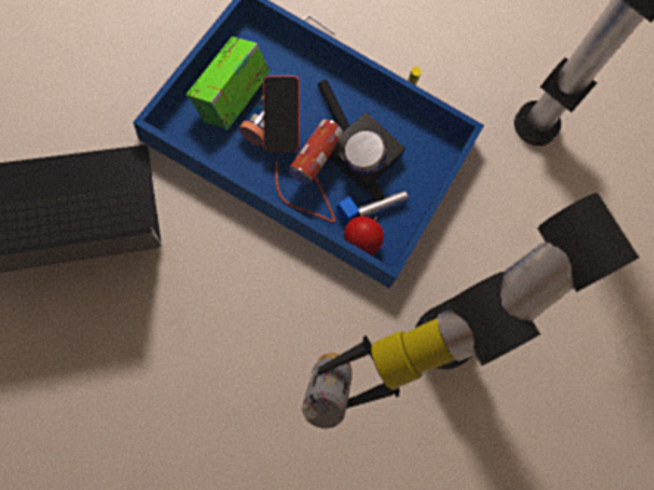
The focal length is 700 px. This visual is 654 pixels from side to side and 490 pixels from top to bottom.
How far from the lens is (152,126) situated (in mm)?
1456

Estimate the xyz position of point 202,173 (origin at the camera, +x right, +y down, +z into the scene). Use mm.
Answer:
(-249, -145, 1428)

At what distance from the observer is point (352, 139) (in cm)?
142.2

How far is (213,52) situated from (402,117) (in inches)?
17.12

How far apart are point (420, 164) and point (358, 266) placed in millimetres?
280

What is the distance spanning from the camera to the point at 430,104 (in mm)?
1496

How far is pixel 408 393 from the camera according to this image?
1.355 metres

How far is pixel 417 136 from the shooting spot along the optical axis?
153.4 cm

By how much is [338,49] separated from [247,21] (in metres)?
0.230

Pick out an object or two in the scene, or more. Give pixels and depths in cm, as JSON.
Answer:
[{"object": "phone", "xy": [281, 114], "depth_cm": 142.5}, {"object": "box", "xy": [229, 83], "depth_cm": 141.6}, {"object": "hammer", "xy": [374, 186], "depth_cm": 145.6}, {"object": "jar", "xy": [327, 394], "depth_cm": 101.4}]

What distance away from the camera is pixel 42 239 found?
136.2 centimetres

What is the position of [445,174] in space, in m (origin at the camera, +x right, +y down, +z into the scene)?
(0.257, -0.152, 1.511)

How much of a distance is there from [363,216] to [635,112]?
72.4 centimetres

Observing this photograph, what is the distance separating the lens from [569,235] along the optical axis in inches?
35.73

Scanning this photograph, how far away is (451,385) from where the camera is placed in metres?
1.369
